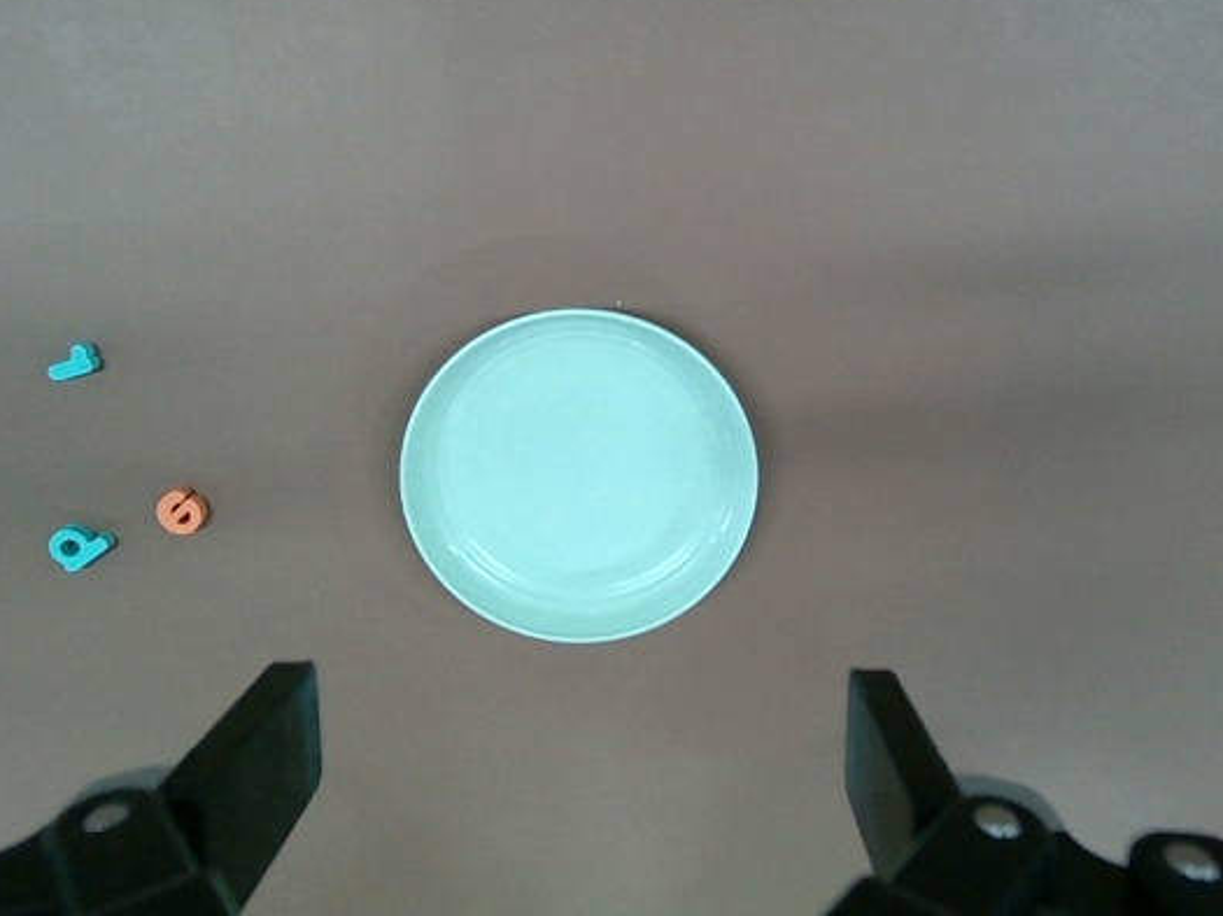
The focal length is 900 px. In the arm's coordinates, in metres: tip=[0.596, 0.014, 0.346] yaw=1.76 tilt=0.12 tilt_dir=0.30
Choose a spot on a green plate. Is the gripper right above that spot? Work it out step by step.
Green plate: at (578, 474)
Spot straight below the gripper: (616, 330)
Offset right in the image ≈ -0.023 m
Offset up in the image ≈ -0.084 m
Image right, in the arm's axes = (cos(yaw), sin(yaw)) = (cos(1.76), sin(1.76)) = (-0.188, 0.982)
Image up, in the arm's axes = (-sin(yaw), cos(yaw)) = (-0.982, -0.188)
Move = offset right · image right + offset up · image up = -0.023 · (-0.188, 0.982) + (-0.084) · (-0.982, -0.188) = (0.087, -0.007) m
New position = tip + move = (0.596, 0.014) + (0.087, -0.007) = (0.683, 0.007) m
Length of the move = √(0.087² + (-0.007)²) = 0.087 m
Lined up (within 0.02 m)? 0.087 ≥ 0.02, so no
